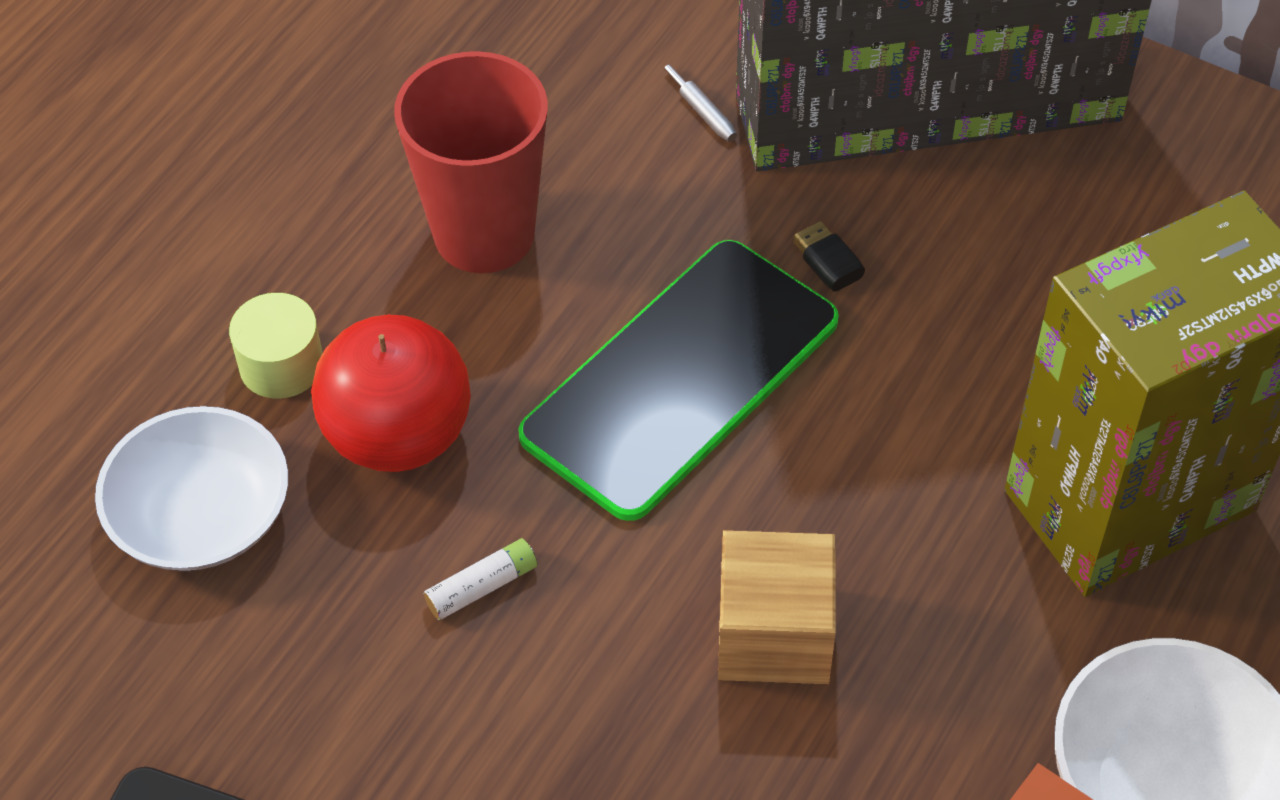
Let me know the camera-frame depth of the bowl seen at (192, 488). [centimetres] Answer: 100.7 cm.
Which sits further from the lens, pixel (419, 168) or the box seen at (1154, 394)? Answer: Pixel (419, 168).
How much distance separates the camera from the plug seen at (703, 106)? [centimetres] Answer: 113.2 cm.
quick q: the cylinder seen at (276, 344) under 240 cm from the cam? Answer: Yes.
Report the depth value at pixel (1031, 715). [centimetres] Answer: 94.2 cm.
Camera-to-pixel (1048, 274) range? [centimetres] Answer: 107.8 cm.
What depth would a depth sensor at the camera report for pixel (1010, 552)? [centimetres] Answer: 98.8 cm.
